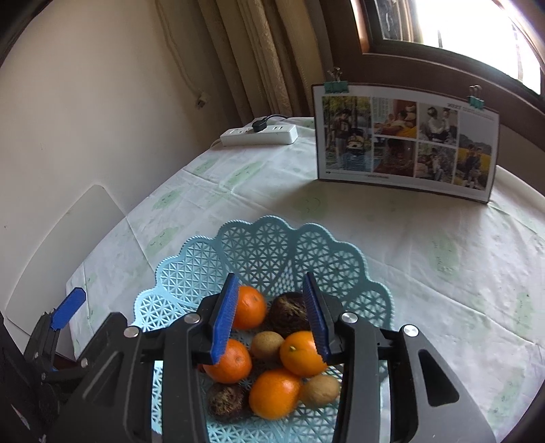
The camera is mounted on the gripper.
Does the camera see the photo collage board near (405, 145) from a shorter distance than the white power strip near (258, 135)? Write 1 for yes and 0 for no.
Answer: 1
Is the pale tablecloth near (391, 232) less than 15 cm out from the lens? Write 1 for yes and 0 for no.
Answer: 0
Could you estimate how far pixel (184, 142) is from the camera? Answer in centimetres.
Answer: ~70.2 cm
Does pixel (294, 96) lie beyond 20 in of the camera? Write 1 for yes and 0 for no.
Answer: 1
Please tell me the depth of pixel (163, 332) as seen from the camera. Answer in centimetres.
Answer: ~7.0 cm
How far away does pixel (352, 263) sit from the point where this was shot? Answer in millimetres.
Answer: ~151 mm
